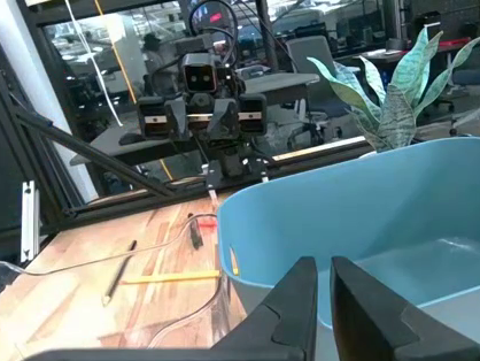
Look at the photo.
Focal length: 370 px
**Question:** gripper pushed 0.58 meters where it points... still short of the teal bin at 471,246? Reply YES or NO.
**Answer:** NO.

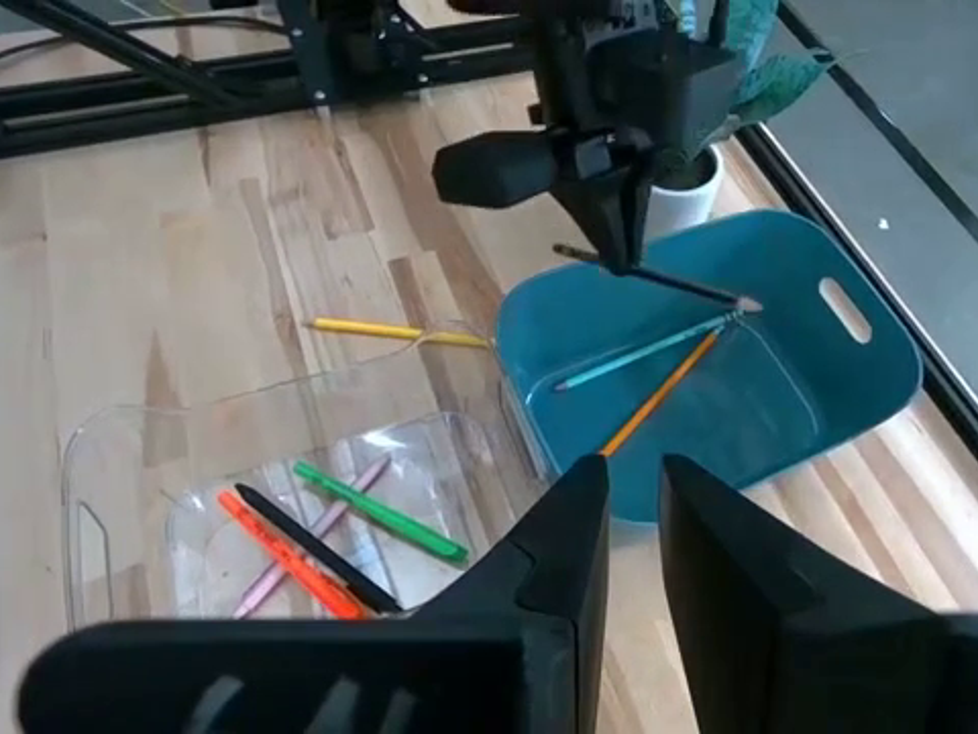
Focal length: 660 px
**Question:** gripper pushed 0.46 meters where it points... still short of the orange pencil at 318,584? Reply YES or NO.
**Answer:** NO.

